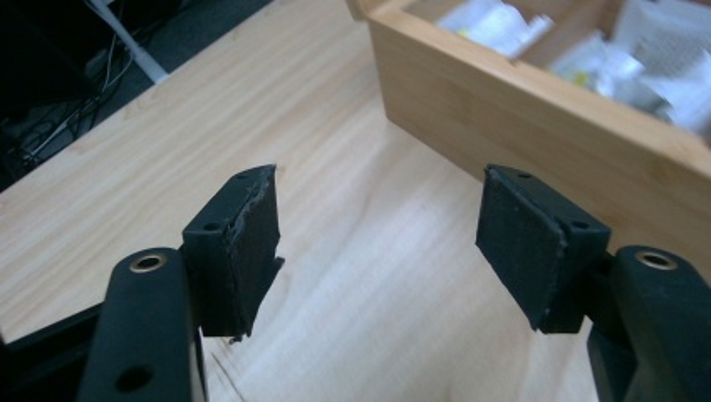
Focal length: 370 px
**Question:** Is it the case that the spot at (66, 92) is closer to the camera than the spot at (79, 270)? (Y/N)
**Answer:** N

**Question:** Let me check the distance from the spot at (79, 270) to the spot at (99, 297). A rough figure will do.
**Answer:** 30 millimeters

**Question:** Tell me if the spot at (99, 297) is nearer to the camera than 500 millimeters. (Y/N)
**Answer:** Y

**Question:** Based on this photo, what's the distance between the spot at (76, 94) and the spot at (378, 245)? A rough figure will do.
**Answer:** 1650 millimeters

